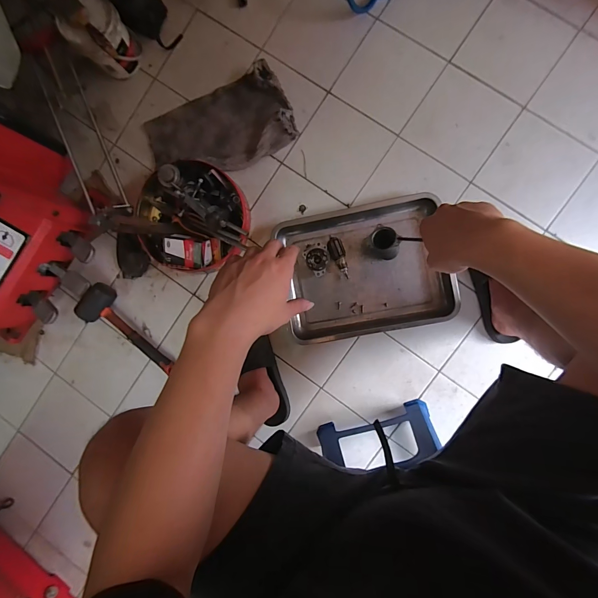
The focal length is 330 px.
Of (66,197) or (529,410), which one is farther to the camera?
(66,197)

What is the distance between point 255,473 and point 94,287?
0.644 m

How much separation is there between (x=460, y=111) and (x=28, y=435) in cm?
134.4

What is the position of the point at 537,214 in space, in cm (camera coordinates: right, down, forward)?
(53.4, -19.0, 72.9)

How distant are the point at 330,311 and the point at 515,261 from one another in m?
0.505

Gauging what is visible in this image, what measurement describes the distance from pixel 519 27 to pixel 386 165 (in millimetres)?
405

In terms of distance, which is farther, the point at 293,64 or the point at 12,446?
the point at 12,446

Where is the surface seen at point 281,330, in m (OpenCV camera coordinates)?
(-0.042, 0.075, 0.779)

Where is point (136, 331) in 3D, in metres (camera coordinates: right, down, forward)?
(-0.407, 0.082, 0.816)

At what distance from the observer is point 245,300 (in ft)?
1.013

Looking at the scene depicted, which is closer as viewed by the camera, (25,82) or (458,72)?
(458,72)

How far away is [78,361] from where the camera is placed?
2.826 feet

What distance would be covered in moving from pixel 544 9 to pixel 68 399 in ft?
4.834

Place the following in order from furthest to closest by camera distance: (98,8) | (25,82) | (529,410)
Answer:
(25,82)
(98,8)
(529,410)

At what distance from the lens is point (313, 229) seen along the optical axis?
77.7 centimetres

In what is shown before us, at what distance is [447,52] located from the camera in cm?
73.7

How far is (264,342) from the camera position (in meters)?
0.768

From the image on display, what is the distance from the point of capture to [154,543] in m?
0.258

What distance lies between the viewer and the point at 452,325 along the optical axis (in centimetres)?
74.7

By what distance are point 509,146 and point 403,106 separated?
0.252 m

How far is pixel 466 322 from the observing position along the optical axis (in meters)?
0.747

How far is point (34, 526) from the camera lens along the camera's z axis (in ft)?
2.837

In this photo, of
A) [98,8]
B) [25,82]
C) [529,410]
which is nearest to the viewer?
[529,410]
